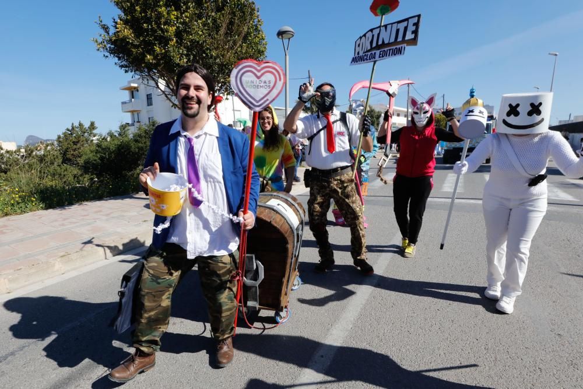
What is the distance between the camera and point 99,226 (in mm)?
5320

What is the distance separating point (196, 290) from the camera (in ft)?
11.1

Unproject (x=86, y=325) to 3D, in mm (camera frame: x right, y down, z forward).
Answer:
(-1778, 1133, 2742)

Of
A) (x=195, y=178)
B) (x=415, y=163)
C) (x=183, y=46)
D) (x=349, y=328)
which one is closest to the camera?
(x=195, y=178)

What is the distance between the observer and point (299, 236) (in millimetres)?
2883

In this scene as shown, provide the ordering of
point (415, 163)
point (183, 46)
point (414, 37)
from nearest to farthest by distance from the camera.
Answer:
point (414, 37), point (415, 163), point (183, 46)

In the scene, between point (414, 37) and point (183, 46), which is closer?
point (414, 37)

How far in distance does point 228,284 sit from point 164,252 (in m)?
0.49

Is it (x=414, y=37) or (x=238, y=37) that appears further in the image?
(x=238, y=37)

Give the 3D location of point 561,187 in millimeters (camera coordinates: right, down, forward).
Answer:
(7939, -206, 9305)

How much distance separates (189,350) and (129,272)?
2.60 feet

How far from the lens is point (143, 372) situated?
2.19 metres

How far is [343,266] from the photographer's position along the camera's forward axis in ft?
12.9

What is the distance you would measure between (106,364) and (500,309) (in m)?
3.26

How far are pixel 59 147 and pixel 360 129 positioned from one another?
1030 cm

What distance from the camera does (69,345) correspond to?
248 centimetres

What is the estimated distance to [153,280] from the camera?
2049 mm

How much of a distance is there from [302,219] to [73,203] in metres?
6.72

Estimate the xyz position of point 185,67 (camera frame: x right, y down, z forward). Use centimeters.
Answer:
(-70, -83, 207)

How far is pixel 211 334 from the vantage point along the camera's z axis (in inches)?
103

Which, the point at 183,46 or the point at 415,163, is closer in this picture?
the point at 415,163

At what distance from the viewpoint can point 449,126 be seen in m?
3.99

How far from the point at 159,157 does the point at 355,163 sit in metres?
2.00
